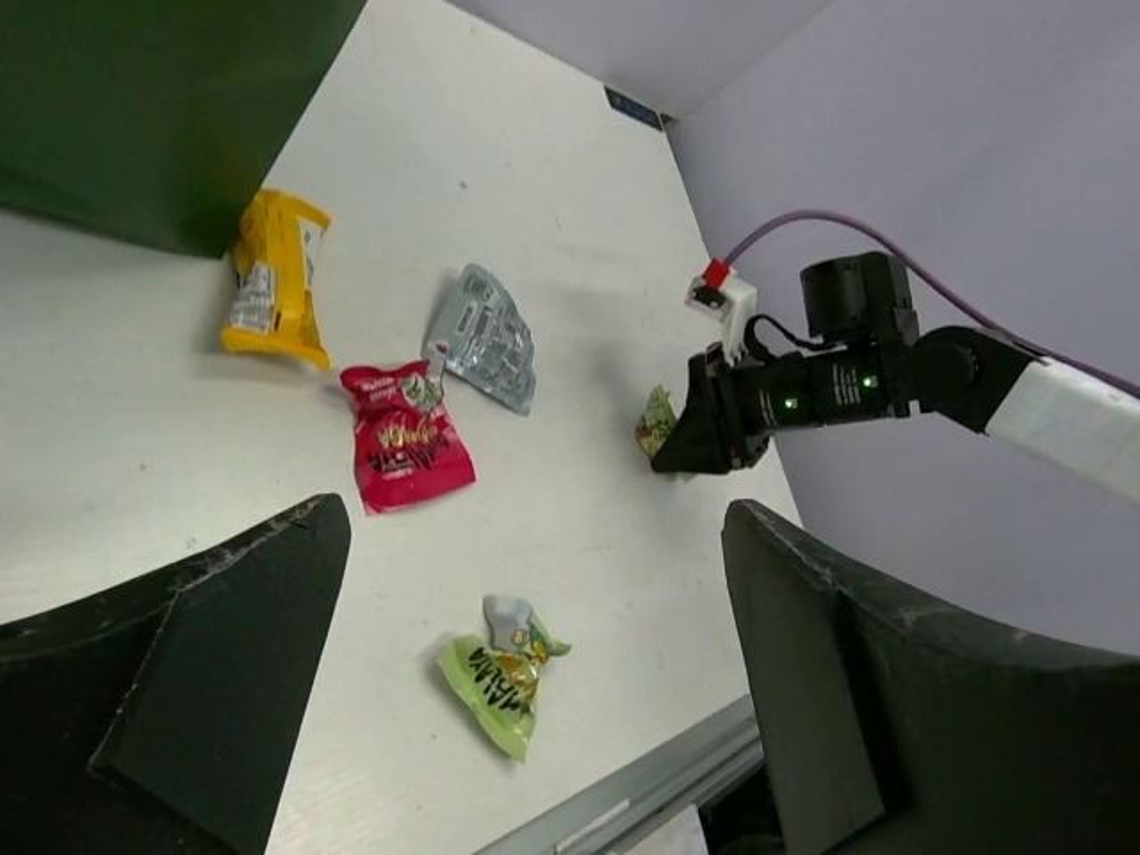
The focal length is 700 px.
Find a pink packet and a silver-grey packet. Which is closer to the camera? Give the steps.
Pink packet: pixel (414, 458), depth ≈ 44.9 cm
Silver-grey packet: pixel (481, 333), depth ≈ 51.8 cm
Compare the depths: 44.9 < 51.8
Closer: pink packet
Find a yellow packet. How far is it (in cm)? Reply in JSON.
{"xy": [282, 227], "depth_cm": 42.7}
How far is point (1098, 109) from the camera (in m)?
0.655
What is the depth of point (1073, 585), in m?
0.682
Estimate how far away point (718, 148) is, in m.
0.922
